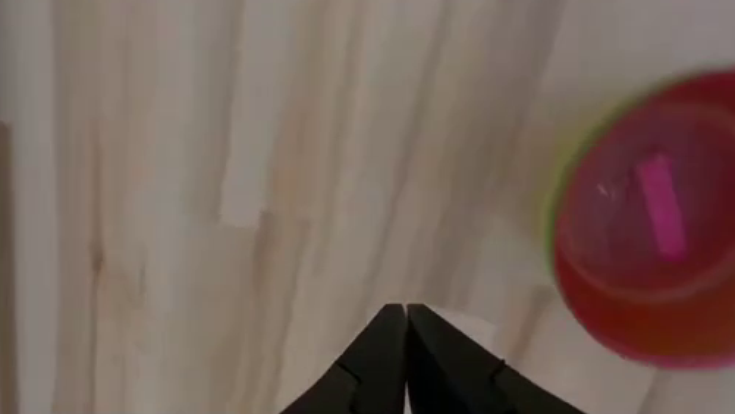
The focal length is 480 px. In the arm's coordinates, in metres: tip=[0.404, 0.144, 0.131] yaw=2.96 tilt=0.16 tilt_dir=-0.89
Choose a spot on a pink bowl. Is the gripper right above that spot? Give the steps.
Pink bowl: pixel (668, 215)
Spot straight below the gripper: (424, 221)
Error right in the picture ~ 0.118 m
Error up in the picture ~ 0.005 m
Picture right, in the arm's axes = (cos(yaw), sin(yaw)) = (cos(2.96), sin(2.96)) = (-0.984, 0.181)
Picture up, in the arm's axes = (-sin(yaw), cos(yaw)) = (-0.181, -0.984)
Move = error right * picture right + error up * picture up = 0.118 * (-0.984, 0.181) + 0.005 * (-0.181, -0.984) = (-0.117, 0.016) m
Goal = tip + move = (0.404, 0.144) + (-0.117, 0.016) = (0.287, 0.160) m
Distance to move = sqrt((-0.117)**2 + 0.016**2) = 0.118 m
Lined up (within 0.02 m)? 0.118 >= 0.02, so no
